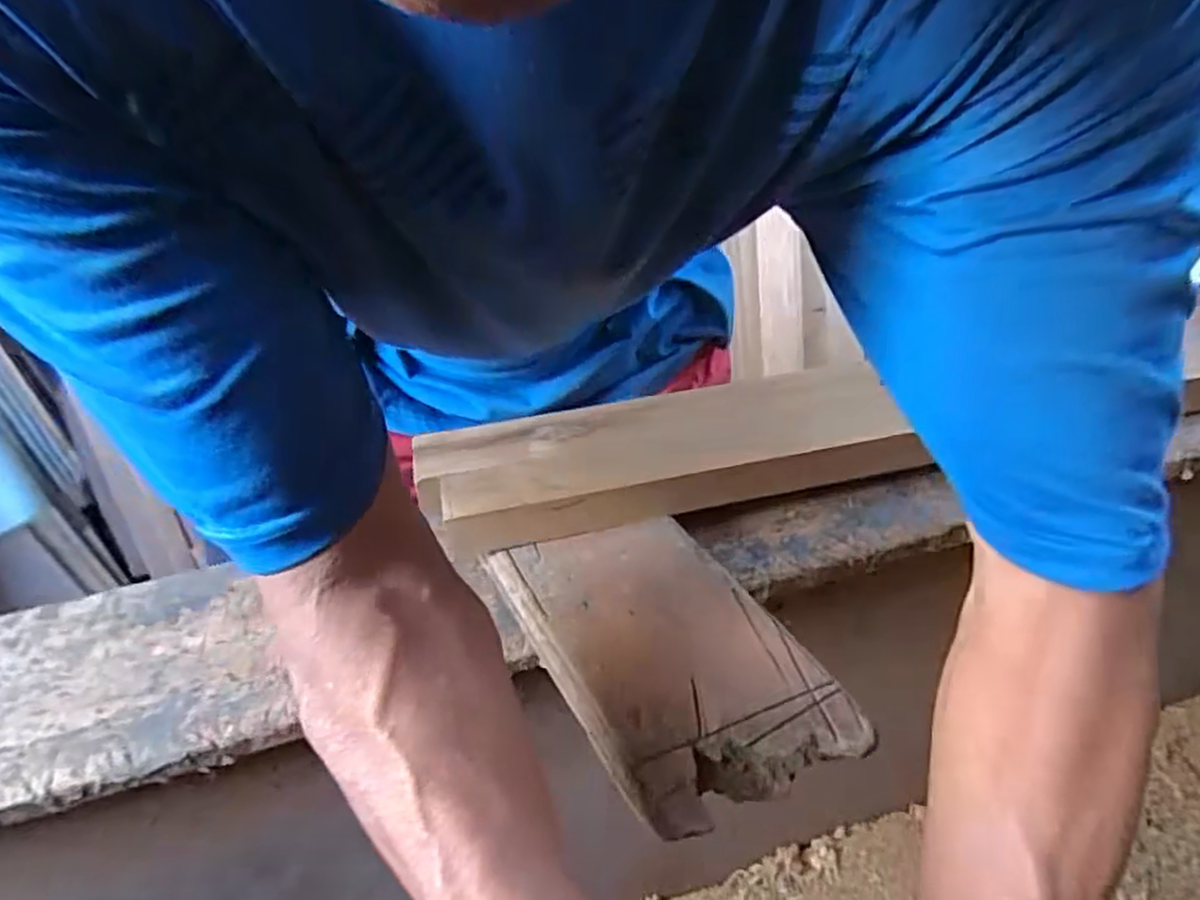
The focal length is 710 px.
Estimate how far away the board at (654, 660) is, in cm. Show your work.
Edge pixels: (606, 530), (769, 800)
Real span ≈ 19.0 cm
Span in pixels = sqrt((769 - 606)^2 + (800 - 530)^2) = 315 px
Depth = focal length * real span / span in pixels = 710 * 19.0 / 315 = 42.8 cm
